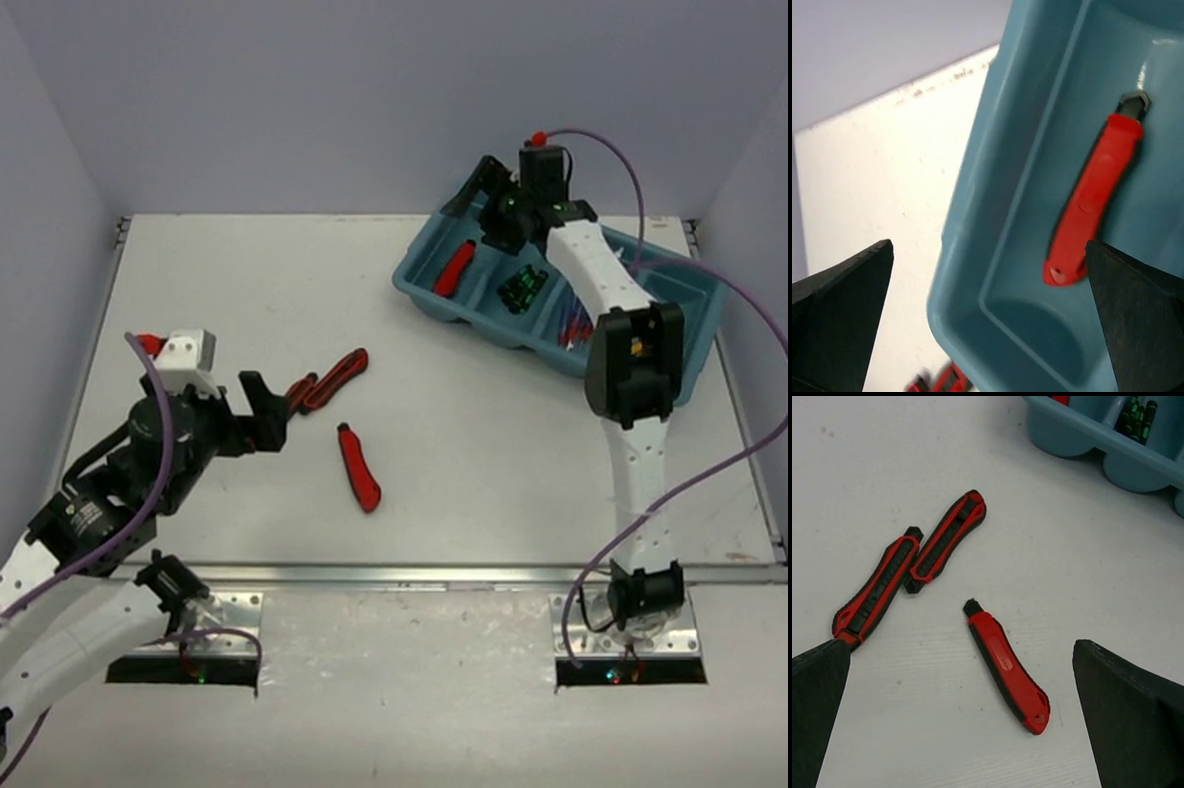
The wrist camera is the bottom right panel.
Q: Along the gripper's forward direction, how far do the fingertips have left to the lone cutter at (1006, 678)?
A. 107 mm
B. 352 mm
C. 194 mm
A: A
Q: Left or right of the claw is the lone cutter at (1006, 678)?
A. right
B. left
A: A
